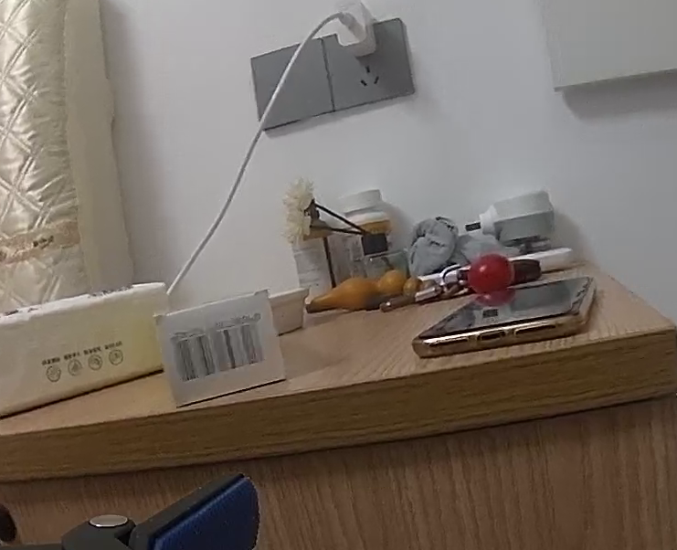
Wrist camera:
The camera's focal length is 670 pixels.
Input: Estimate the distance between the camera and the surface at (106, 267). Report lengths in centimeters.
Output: Around 73.9 centimeters
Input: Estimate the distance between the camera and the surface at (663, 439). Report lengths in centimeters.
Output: Around 23.5 centimeters
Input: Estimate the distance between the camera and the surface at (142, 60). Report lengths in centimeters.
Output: Around 79.0 centimeters
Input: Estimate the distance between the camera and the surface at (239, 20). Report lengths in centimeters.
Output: Around 75.1 centimeters
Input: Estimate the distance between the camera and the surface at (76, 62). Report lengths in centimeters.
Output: Around 73.7 centimeters
